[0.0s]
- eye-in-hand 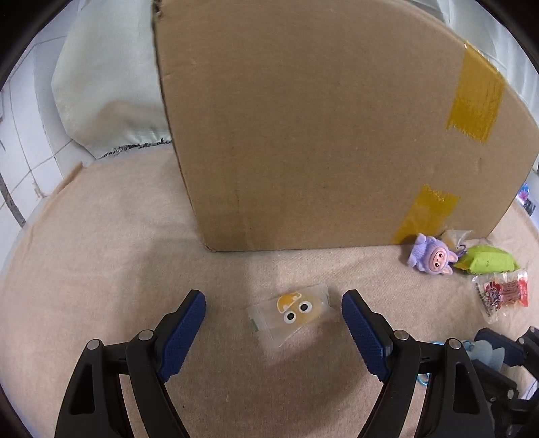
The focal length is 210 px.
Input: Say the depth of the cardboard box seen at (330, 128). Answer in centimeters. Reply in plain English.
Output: It's roughly 8.0 cm from the lens.
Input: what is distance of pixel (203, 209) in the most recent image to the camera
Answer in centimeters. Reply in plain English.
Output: Depth: 11.6 cm.
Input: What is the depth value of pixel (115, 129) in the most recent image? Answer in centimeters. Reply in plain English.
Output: It's roughly 25.6 cm from the lens.
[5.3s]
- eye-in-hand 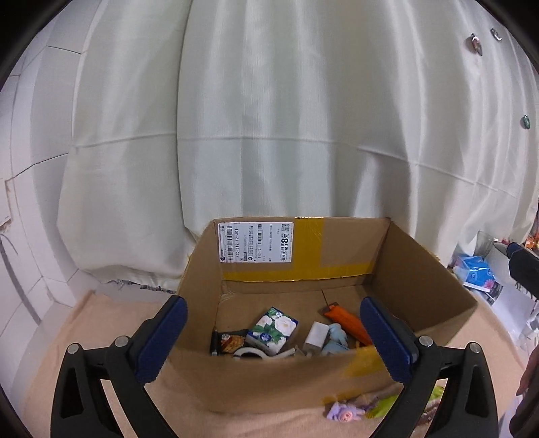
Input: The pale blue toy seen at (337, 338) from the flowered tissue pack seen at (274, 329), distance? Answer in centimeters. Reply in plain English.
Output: It comes to 9.9 cm.
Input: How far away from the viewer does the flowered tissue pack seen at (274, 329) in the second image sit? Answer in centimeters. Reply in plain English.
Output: The flowered tissue pack seen at (274, 329) in the second image sits about 29.0 cm away.
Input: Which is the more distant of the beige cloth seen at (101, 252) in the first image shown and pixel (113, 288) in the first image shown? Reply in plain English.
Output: Looks like the beige cloth seen at (101, 252) in the first image shown.
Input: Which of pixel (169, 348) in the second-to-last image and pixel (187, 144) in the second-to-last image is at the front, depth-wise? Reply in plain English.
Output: Going with pixel (169, 348) in the second-to-last image.
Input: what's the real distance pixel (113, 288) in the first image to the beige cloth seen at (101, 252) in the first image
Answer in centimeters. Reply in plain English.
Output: I'd say 4.7 cm.
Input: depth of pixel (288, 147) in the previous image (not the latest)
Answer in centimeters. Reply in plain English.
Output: That's 8.8 cm.
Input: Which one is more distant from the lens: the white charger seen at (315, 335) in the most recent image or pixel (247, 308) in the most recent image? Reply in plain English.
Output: Pixel (247, 308) in the most recent image is deeper.
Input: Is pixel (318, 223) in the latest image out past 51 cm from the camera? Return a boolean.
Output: false
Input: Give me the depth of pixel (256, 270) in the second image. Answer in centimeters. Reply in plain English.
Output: I'd say 37.2 cm.
